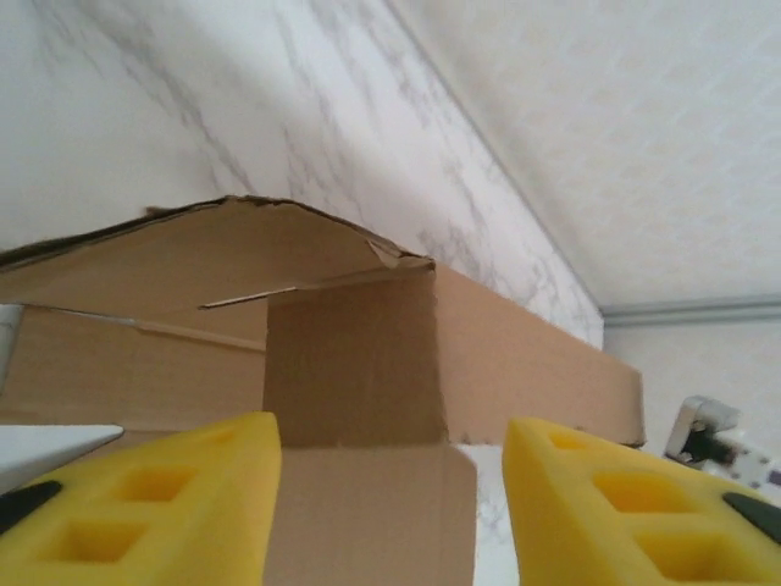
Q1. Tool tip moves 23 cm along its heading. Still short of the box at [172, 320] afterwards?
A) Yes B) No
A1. B

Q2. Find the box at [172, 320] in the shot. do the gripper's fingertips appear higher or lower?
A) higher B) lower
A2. B

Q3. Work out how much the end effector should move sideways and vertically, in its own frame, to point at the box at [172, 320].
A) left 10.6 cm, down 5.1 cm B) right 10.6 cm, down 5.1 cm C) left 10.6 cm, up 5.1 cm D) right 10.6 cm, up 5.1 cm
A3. A

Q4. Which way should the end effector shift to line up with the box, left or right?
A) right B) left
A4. B

